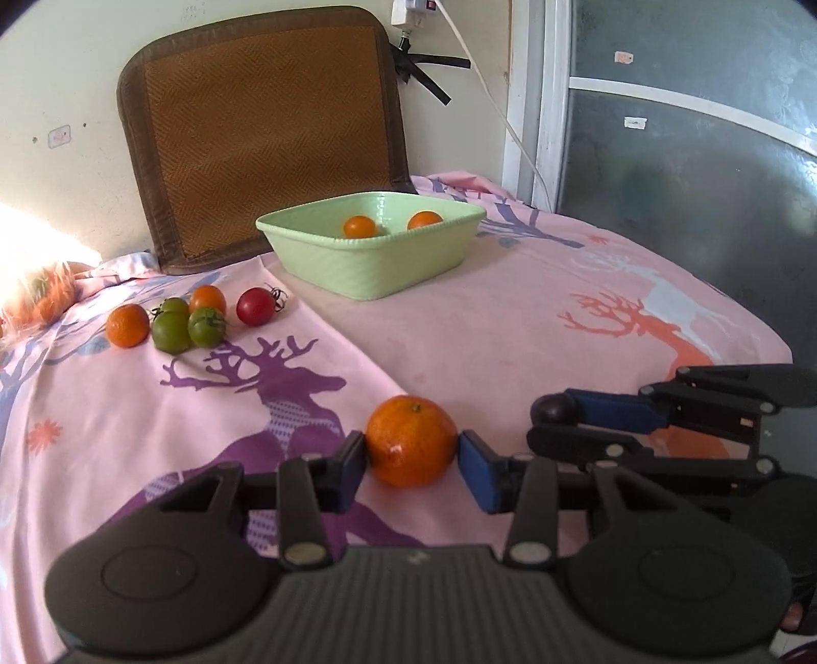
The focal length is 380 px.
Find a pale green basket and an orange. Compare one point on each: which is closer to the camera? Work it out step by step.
Pale green basket: pixel (373, 268), depth ≈ 26.0 cm
Orange: pixel (409, 434), depth ≈ 13.5 cm
Compare the depths: 13.5 < 26.0
Answer: orange
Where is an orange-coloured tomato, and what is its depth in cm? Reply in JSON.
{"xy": [205, 296], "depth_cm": 23.8}
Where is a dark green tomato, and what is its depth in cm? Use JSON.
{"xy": [205, 326], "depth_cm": 21.6}
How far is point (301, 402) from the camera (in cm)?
18.9
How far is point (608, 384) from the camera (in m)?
0.211
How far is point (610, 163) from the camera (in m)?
0.525
